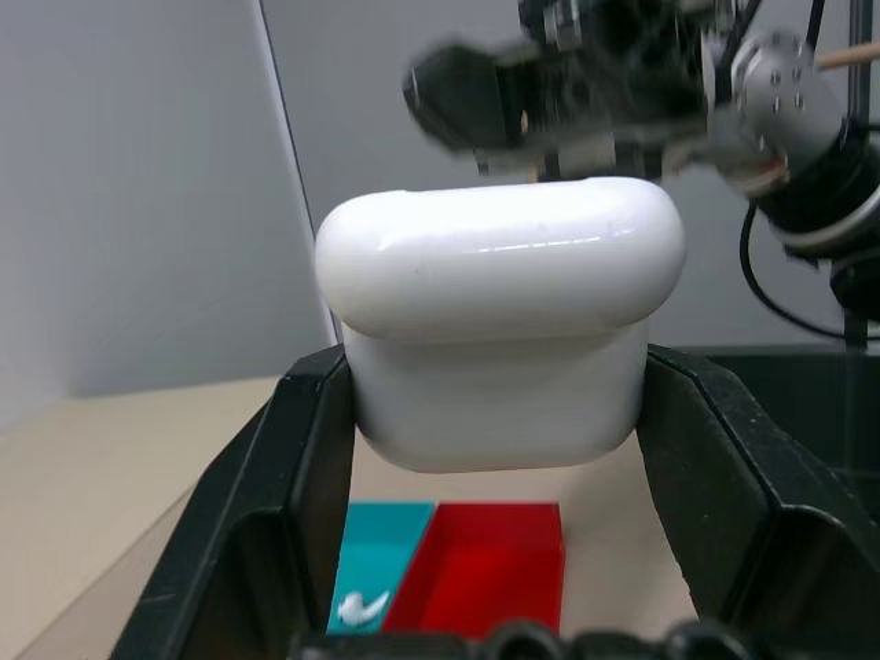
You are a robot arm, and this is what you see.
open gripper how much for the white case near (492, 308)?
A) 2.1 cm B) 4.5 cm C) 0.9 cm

B

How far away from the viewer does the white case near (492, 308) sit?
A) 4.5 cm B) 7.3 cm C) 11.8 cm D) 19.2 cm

B

